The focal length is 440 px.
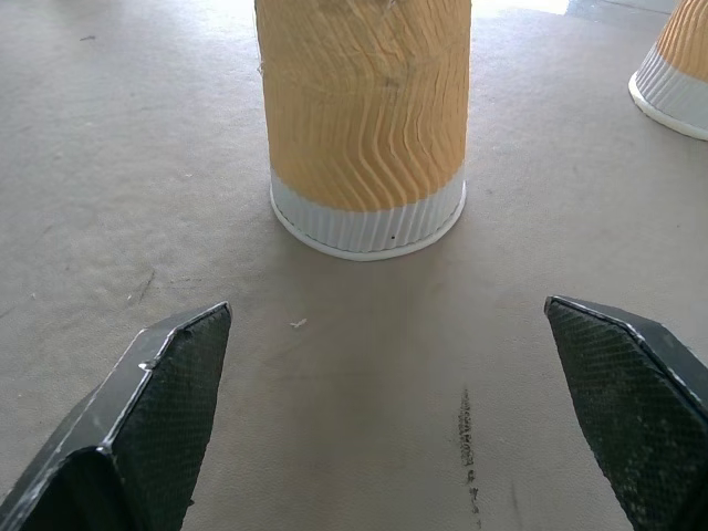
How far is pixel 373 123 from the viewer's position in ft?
0.387

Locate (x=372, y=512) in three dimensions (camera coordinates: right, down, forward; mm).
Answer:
(6, 58, 102)

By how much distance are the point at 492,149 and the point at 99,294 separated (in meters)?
0.160

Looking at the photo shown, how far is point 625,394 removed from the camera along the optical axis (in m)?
0.074

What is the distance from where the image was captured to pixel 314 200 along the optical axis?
14.4 centimetres

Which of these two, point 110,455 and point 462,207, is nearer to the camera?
point 110,455

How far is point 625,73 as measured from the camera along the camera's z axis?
0.224 m

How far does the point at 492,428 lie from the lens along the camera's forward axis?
11.3 centimetres

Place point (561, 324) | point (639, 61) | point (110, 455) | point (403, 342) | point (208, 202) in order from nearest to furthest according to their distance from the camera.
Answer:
point (110, 455) → point (561, 324) → point (403, 342) → point (208, 202) → point (639, 61)

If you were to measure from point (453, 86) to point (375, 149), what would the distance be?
0.090ft

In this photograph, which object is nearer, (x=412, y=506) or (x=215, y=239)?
(x=412, y=506)

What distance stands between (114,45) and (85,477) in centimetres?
26.2

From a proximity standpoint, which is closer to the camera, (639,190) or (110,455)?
(110,455)

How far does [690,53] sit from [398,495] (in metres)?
0.203

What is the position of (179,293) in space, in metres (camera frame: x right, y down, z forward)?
(-0.054, 0.009, 0.142)

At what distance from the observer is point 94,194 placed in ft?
0.565

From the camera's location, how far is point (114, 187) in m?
0.175

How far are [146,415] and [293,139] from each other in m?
0.091

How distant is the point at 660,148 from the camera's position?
0.615ft

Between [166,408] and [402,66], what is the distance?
3.62 inches

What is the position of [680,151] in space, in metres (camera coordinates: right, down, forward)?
(0.143, -0.049, 0.186)

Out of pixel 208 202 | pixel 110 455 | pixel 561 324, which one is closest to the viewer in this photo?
pixel 110 455

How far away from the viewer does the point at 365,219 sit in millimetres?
142
